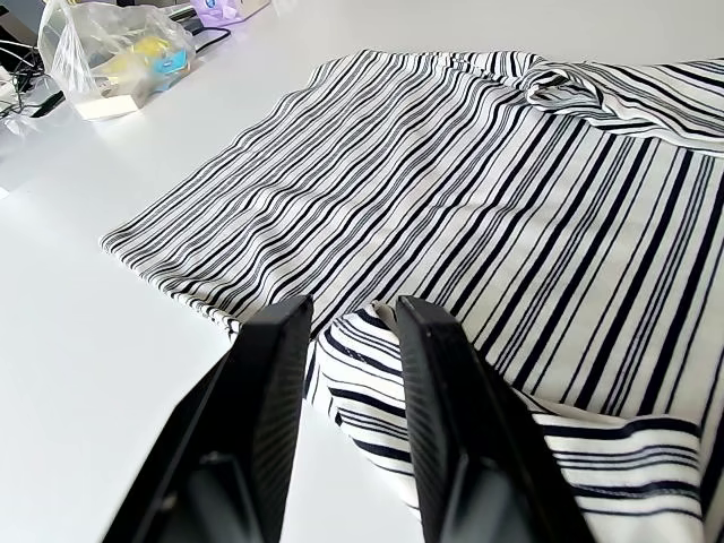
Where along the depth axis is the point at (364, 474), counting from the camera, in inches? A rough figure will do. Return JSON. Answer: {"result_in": 5}
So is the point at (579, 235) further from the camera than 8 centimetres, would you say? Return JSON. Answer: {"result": true}
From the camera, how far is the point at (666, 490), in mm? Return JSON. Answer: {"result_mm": 101}
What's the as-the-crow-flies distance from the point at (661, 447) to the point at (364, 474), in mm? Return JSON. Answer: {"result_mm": 100}
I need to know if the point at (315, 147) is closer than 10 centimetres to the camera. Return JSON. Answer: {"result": false}
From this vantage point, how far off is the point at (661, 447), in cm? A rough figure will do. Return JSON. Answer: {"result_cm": 11}
